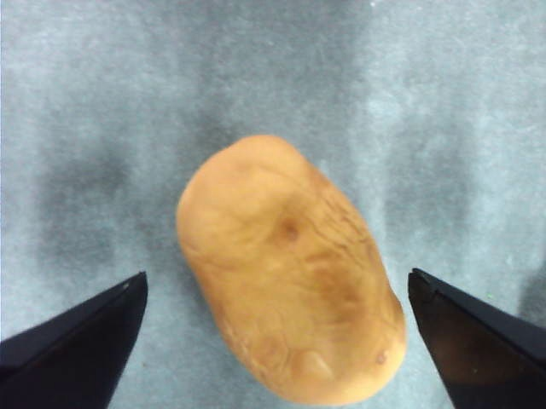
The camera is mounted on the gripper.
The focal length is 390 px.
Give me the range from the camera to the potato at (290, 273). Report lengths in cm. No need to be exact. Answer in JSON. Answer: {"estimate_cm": 11}
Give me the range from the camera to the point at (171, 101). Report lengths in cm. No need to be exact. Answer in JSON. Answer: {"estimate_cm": 16}
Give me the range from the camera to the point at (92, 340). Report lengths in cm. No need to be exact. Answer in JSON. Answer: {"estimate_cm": 10}
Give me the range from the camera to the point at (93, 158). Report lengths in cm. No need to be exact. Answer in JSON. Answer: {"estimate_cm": 16}
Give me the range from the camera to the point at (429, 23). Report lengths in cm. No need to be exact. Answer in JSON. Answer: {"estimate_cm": 17}
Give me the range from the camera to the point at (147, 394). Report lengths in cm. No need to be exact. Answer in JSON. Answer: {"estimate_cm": 16}
